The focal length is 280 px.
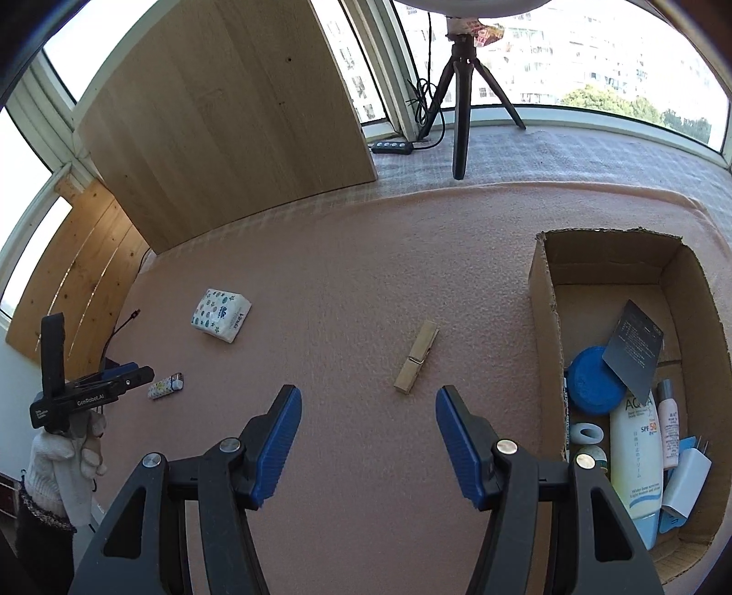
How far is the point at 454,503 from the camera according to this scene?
6.36 inches

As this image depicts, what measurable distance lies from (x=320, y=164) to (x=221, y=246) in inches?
8.35

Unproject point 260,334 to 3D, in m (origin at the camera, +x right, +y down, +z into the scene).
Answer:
(-0.116, 0.018, 0.291)

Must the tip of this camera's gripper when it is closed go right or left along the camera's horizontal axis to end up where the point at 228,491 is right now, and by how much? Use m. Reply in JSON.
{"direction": "left", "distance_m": 0.036}

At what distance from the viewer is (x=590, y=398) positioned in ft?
0.458

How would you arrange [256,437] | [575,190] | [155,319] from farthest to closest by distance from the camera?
[155,319]
[575,190]
[256,437]

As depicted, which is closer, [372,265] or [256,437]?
[256,437]

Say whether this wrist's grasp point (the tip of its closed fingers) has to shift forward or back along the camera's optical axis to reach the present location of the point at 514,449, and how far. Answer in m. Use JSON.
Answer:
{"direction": "back", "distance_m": 0.058}

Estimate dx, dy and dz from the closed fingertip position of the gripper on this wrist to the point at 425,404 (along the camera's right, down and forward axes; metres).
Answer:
(0.043, 0.030, 0.075)

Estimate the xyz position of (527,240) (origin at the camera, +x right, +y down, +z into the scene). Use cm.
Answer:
(15.7, -7.6, 23.9)

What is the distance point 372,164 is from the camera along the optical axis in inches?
13.52

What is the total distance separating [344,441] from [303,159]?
35.1 centimetres

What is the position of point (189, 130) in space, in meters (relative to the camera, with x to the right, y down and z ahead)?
(-0.273, -0.287, 0.297)

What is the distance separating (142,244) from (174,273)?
27.3cm

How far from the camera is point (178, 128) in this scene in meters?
0.292

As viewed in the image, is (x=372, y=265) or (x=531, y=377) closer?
(x=531, y=377)

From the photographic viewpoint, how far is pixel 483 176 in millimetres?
303

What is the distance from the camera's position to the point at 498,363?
0.655 feet

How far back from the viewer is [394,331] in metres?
0.242

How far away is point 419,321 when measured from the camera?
0.784ft

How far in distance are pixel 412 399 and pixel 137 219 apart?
656 mm

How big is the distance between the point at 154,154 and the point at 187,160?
0.084 m

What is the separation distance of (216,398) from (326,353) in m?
0.143

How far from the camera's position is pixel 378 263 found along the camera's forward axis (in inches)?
11.15

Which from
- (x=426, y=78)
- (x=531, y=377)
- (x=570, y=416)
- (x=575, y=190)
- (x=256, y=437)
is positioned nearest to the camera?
(x=256, y=437)

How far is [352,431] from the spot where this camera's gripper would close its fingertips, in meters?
0.100

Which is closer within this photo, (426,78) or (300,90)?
(300,90)
